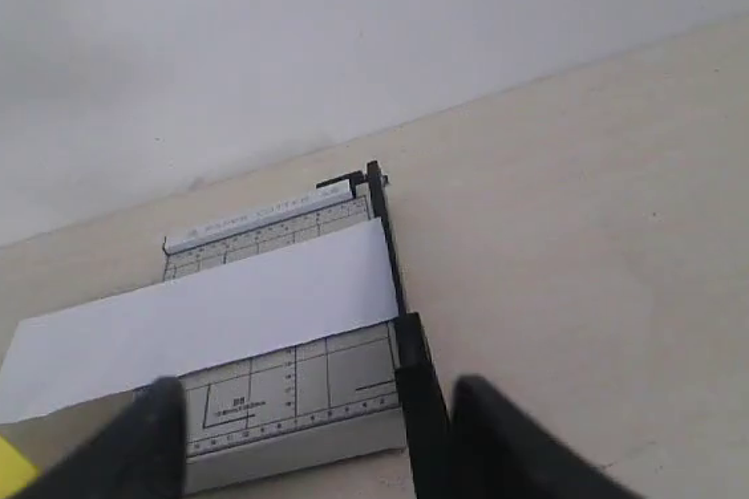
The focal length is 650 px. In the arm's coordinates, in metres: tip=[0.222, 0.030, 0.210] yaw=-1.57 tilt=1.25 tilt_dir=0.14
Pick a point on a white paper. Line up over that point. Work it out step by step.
White paper: pixel (299, 293)
Going straight down, the gripper lands: below the picture
Gap right in the picture ≈ -0.086 m
Gap up in the picture ≈ 0.245 m
Picture right, in the arm's axes = (cos(yaw), sin(yaw)) = (cos(-1.57), sin(-1.57)) = (0.001, -1.000)
Picture up, in the arm's axes = (-sin(yaw), cos(yaw)) = (1.000, 0.001)
Move = gap right × picture right + gap up × picture up = -0.086 × (0.001, -1.000) + 0.245 × (1.000, 0.001) = (0.245, 0.086) m
Target = tip + move = (0.222, 0.030) + (0.245, 0.086) = (0.467, 0.116) m
Distance to move = √(0.245² + 0.086²) = 0.260 m
Lined up before moving (within 0.02 m)? 0.260 ≥ 0.02, so no
